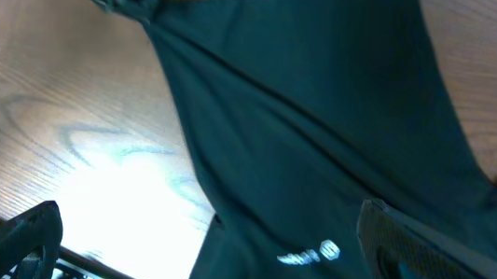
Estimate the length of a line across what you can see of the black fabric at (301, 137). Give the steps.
Actual span ~ 40.9 cm
Opposite edges: (191, 155), (454, 113)
Span in pixels = sqrt((454 - 191)**2 + (155 - 113)**2) = 266 px
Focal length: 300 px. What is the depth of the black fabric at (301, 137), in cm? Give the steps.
Depth = focal length * actual span / span in pixels = 300 * 40.9 / 266 = 46.1 cm
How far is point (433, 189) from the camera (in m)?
0.450
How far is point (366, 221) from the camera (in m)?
0.092
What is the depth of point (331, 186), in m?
0.456
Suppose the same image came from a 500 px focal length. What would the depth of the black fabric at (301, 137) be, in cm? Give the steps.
Depth = focal length * actual span / span in pixels = 500 * 40.9 / 266 = 76.9 cm
